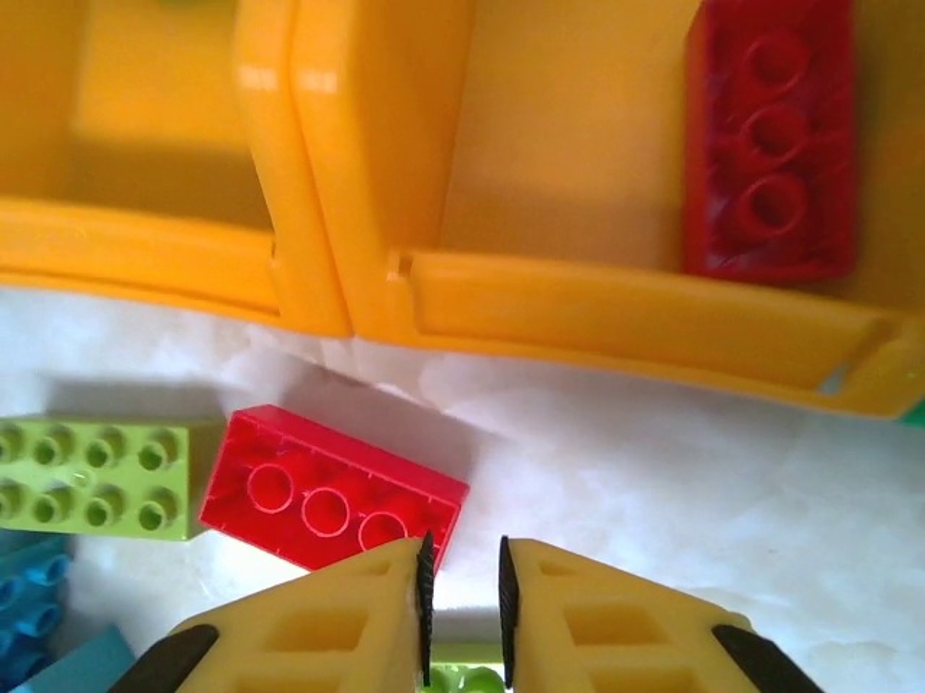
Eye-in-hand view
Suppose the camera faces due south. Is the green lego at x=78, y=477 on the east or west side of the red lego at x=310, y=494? East
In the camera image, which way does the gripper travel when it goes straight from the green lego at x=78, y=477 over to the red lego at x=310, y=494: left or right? Right
